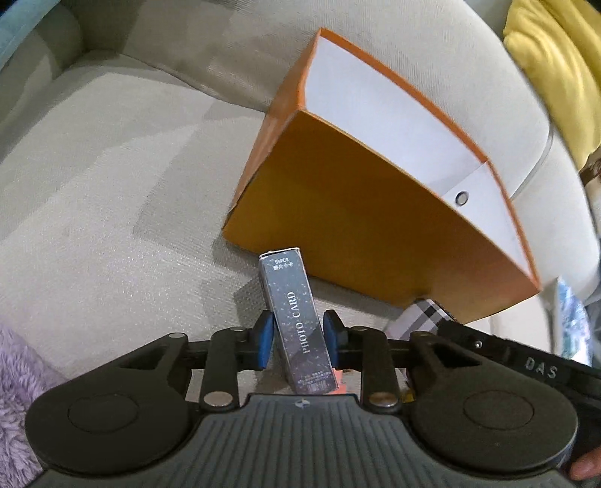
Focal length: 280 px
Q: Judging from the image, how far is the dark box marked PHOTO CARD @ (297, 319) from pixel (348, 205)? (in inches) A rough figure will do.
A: 3 inches.
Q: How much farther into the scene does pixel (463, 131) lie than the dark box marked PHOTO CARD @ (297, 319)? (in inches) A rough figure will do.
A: 6 inches.
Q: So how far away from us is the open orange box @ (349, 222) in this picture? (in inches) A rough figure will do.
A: 7 inches.
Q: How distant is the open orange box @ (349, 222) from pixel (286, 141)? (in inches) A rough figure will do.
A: 3 inches.
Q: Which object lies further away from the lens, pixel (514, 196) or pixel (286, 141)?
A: Pixel (514, 196).
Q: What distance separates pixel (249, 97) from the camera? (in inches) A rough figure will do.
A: 12 inches.
